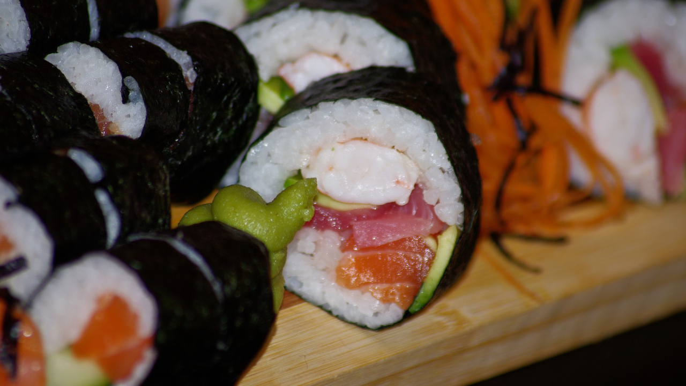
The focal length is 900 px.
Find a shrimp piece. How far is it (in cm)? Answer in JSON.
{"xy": [363, 173], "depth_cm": 19.1}
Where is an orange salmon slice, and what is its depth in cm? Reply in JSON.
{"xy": [386, 269], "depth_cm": 19.4}
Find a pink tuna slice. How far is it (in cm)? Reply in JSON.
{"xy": [382, 221], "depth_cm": 19.4}
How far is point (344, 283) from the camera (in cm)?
19.6
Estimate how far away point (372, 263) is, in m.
0.194
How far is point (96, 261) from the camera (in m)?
0.156
